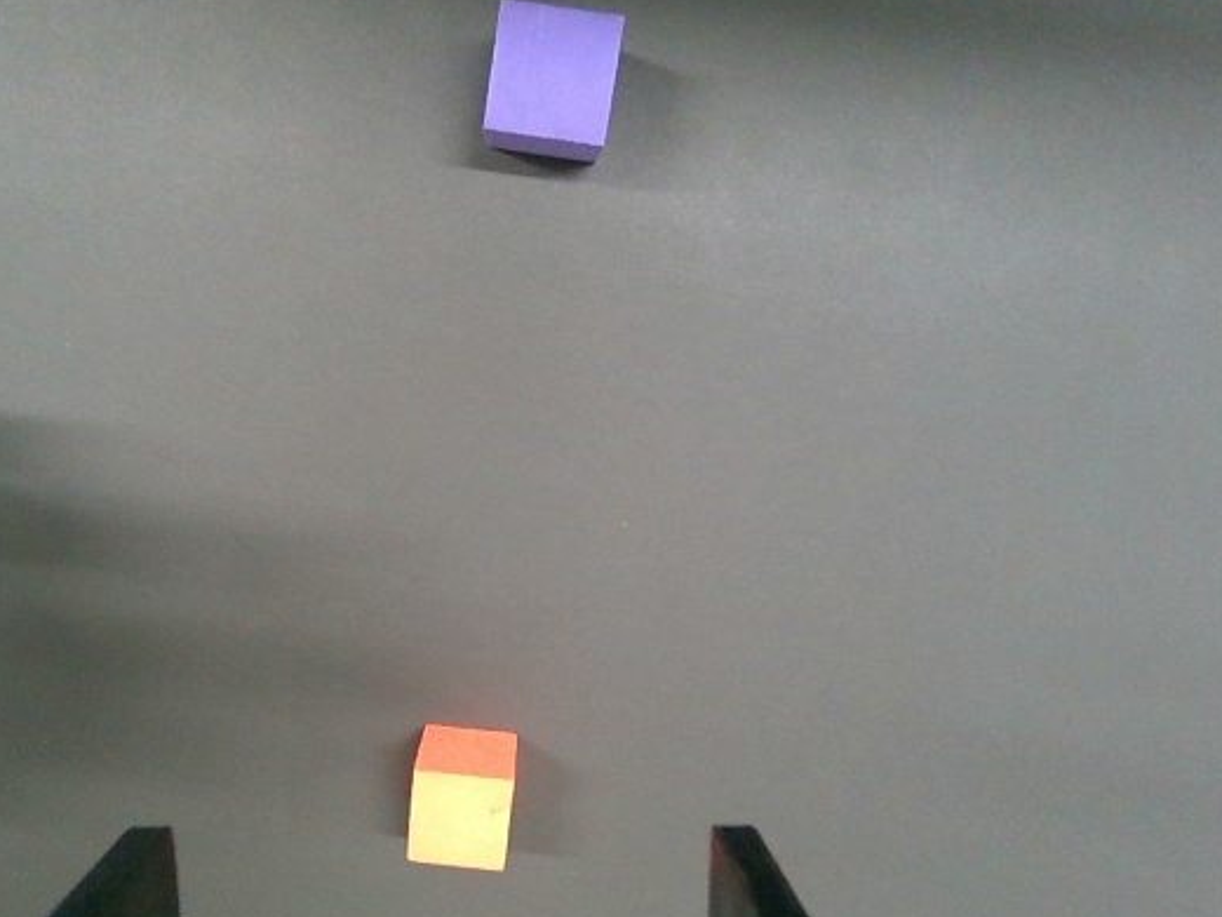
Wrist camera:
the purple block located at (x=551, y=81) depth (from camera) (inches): 17.5
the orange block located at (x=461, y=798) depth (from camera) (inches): 21.5
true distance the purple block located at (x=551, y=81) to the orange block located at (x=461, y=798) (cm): 39.7
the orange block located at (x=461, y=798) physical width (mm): 64
